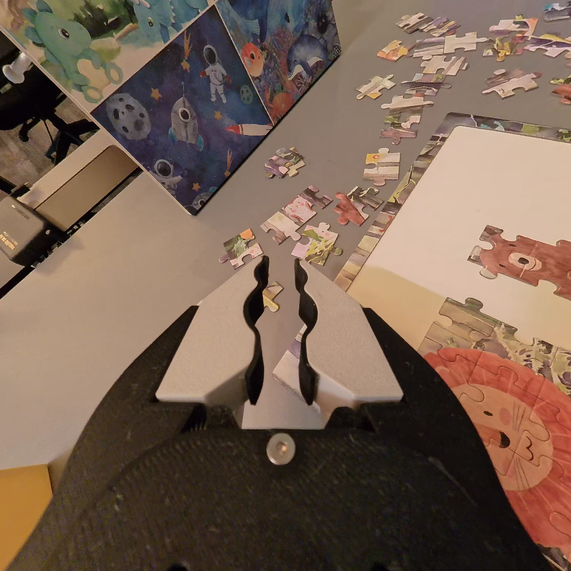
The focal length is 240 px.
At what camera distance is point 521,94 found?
0.226 m

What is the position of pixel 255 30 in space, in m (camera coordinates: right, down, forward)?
(-0.030, -0.258, 0.242)

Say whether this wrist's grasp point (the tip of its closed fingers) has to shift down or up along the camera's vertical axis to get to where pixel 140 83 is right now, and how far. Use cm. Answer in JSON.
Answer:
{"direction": "up", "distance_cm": 15.2}

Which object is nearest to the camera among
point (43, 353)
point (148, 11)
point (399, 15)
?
point (148, 11)

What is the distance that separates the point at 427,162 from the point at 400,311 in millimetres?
148

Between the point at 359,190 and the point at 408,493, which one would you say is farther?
the point at 359,190

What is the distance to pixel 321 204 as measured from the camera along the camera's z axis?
9.11 inches

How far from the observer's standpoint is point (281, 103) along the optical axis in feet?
0.944

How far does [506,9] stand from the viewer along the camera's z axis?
0.277m

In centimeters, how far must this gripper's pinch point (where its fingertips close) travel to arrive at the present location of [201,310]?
7.2

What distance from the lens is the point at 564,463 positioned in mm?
126

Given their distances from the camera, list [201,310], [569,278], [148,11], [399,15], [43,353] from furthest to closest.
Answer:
1. [399,15]
2. [43,353]
3. [148,11]
4. [569,278]
5. [201,310]

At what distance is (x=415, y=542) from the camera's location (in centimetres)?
3.9

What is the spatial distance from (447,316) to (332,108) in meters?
0.265

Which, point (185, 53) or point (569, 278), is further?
point (185, 53)

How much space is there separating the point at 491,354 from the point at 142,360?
0.193m

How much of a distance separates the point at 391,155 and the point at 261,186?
0.134 meters

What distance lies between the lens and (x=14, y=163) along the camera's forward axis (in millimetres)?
1960

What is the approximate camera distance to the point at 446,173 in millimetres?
212

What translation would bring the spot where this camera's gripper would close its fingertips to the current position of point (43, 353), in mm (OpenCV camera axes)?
(-242, 82, 87)

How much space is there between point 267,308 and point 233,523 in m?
0.163

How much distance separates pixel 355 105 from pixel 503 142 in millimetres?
153

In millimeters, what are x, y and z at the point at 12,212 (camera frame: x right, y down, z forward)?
(-363, -97, 319)

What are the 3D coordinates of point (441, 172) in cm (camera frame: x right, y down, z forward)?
(13.9, -10.1, 21.4)

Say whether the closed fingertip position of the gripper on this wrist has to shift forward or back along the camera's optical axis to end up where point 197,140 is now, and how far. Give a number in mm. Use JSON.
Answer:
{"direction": "forward", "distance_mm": 89}

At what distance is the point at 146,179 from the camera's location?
315 mm

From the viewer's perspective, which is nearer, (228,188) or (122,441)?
(122,441)
